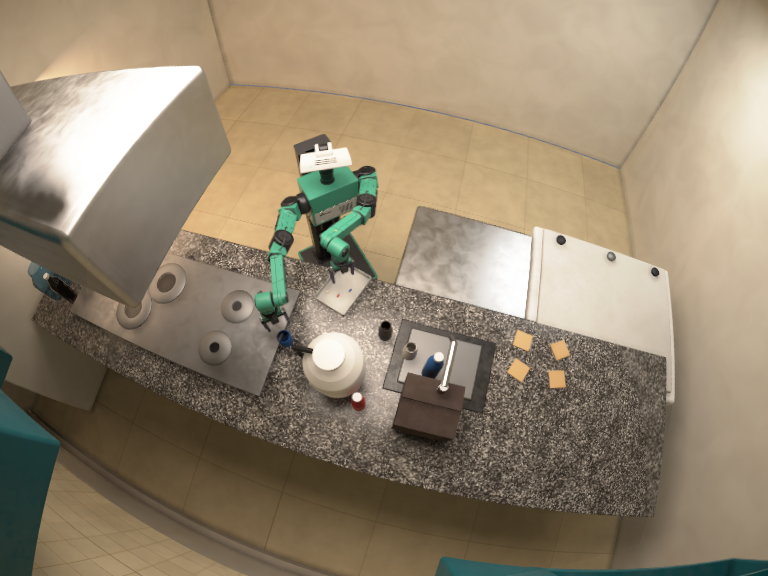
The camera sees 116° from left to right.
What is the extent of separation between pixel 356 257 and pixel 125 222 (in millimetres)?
1978

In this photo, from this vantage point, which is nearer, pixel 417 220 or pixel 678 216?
pixel 417 220

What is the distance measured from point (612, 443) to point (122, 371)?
2.280 metres

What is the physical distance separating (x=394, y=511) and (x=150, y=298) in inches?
71.57

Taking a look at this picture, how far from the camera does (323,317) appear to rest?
162.3cm

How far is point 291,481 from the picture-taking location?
6.810ft

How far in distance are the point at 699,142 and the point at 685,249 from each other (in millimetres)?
851

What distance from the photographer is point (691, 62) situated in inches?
79.61

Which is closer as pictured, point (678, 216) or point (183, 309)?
point (183, 309)

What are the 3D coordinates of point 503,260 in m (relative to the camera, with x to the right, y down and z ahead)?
(0.599, -0.138, 1.829)

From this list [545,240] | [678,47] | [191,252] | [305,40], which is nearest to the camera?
[191,252]

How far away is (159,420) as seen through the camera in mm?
2182

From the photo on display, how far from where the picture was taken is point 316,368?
1260 mm

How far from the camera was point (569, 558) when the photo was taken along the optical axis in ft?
6.032

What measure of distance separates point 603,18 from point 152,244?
3.434 metres

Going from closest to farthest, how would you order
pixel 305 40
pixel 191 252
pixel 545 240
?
1. pixel 191 252
2. pixel 545 240
3. pixel 305 40

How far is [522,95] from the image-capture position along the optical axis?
313.4 cm

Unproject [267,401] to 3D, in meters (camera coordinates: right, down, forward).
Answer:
(-0.476, 0.464, 1.448)

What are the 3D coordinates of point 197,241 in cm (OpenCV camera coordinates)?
(-96.4, -24.0, 178.3)

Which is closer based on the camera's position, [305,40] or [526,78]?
[526,78]

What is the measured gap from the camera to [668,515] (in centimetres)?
149.9

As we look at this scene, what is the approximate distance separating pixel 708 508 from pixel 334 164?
8.406 ft

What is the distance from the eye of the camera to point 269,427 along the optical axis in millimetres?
1400
